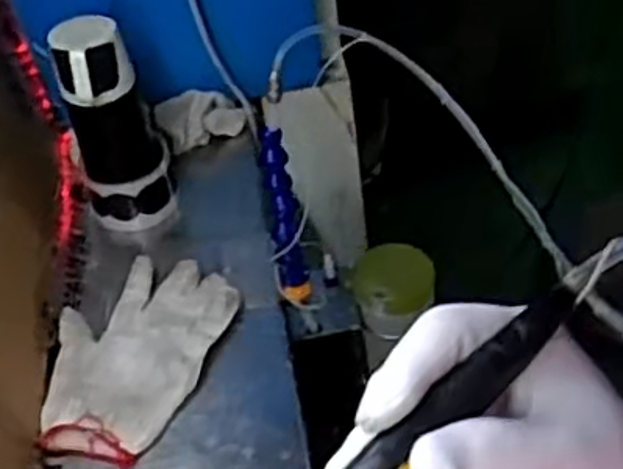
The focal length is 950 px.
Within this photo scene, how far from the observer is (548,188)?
5.930 feet

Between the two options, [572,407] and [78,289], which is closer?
[572,407]

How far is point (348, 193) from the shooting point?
3.750ft

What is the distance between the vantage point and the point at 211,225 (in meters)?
0.910

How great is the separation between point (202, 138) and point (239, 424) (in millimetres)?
369

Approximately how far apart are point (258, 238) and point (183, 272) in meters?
0.084

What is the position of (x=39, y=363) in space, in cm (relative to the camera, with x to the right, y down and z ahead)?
(-22.5, 10.7, 80.9)

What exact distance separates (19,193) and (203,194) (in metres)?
0.179

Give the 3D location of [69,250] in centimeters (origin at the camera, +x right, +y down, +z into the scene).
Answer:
(-22.6, 1.5, 90.3)

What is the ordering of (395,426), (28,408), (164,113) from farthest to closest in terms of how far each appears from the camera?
1. (164,113)
2. (28,408)
3. (395,426)

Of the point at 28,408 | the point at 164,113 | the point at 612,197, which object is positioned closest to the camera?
the point at 28,408

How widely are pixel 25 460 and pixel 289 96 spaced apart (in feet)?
1.574

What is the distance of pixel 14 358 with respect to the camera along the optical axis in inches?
30.05

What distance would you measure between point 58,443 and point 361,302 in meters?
0.299

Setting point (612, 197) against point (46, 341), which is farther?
point (612, 197)

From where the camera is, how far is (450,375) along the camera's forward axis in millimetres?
303

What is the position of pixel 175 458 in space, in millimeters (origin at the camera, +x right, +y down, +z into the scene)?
(-102, 169, 733)

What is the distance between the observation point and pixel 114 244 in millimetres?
923

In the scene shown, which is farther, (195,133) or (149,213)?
(195,133)

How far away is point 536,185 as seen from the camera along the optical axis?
1.798 meters

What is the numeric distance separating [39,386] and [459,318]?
0.554 m

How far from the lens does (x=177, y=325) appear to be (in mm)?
811

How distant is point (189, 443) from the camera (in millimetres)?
741
